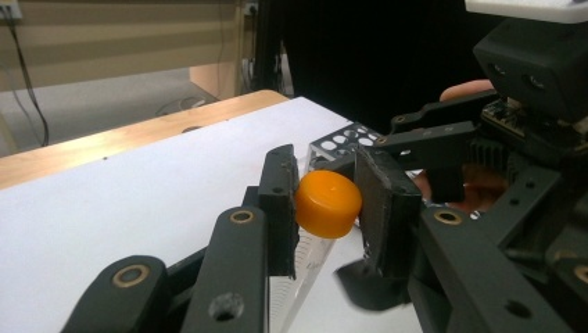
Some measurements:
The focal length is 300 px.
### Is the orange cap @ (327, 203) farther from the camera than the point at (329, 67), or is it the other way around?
point at (329, 67)

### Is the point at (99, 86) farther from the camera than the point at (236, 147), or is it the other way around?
point at (99, 86)

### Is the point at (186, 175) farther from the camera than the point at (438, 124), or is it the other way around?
point at (186, 175)

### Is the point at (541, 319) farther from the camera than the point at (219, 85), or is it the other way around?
point at (219, 85)

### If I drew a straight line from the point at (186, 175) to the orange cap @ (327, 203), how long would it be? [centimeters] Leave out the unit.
34.5

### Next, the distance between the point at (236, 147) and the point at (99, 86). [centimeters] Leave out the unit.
215.5

